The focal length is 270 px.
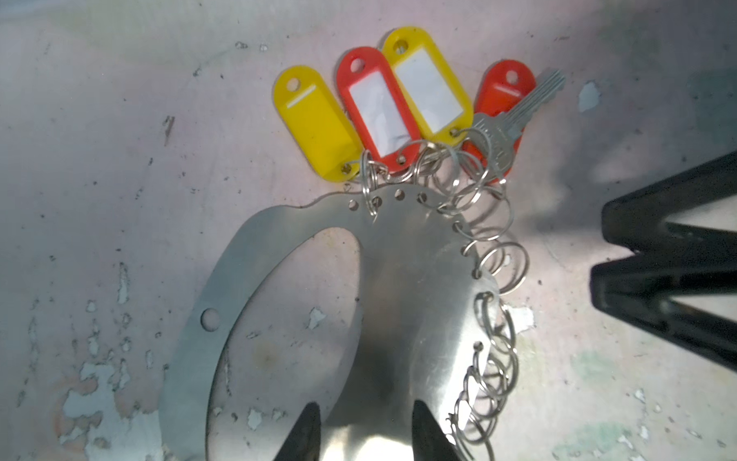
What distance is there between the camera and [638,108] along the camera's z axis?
0.125 metres

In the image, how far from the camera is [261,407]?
11.2cm

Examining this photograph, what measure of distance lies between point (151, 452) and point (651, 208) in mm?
207

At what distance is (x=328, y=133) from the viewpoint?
4.58 inches

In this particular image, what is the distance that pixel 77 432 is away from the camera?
10.9 cm

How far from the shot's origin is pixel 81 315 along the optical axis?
0.112m

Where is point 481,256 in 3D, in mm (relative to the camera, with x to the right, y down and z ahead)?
(48, 11, 118)

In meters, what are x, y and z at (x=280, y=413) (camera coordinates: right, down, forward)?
(-0.038, 0.074, 0.112)

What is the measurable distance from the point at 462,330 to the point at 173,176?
0.137m

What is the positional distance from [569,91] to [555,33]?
0.077 ft

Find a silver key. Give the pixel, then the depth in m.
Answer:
[512, 123], 0.121 m

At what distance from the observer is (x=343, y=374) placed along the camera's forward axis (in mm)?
114

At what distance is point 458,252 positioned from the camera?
11.8 centimetres

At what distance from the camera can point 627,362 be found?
11.8 cm

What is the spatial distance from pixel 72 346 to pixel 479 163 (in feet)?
0.615

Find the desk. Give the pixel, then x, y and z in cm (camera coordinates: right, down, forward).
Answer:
(108, 157), at (-10.9, -2.9, 11.6)
